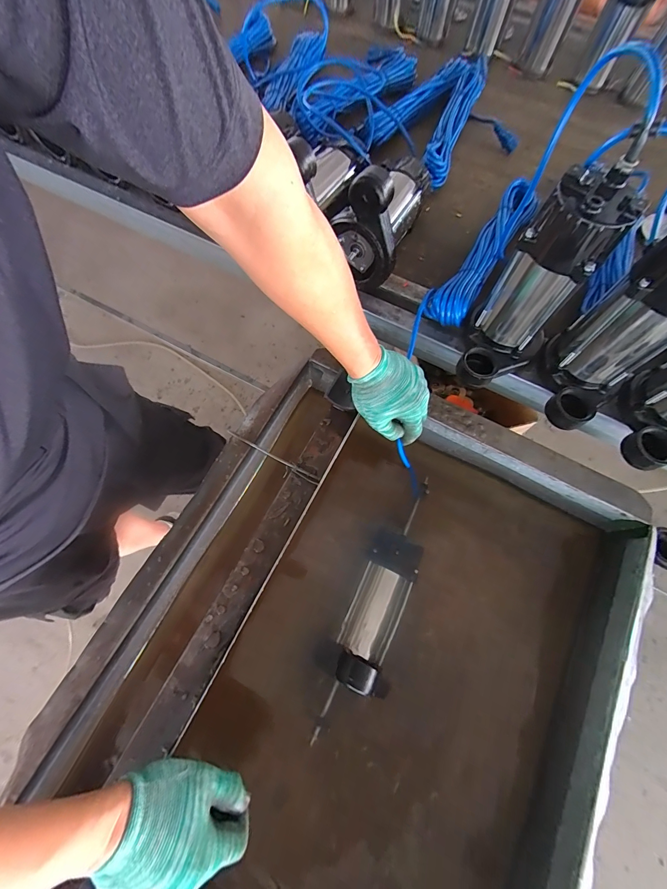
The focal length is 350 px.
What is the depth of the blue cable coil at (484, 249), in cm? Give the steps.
Edge pixels: (528, 182), (435, 322)
Physical span ~ 28.9 cm
Span in pixels = sqrt((528 - 435)**2 + (322 - 182)**2) = 168 px
Distance from the camera = focal length * physical span / span in pixels = 350 * 28.9 / 168 = 60.2 cm
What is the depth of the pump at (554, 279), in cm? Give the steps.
Edge pixels: (628, 163), (459, 380)
Physical span ~ 35.9 cm
Span in pixels = sqrt((628 - 459)**2 + (380 - 163)**2) = 275 px
Distance from the camera = focal length * physical span / span in pixels = 350 * 35.9 / 275 = 45.7 cm
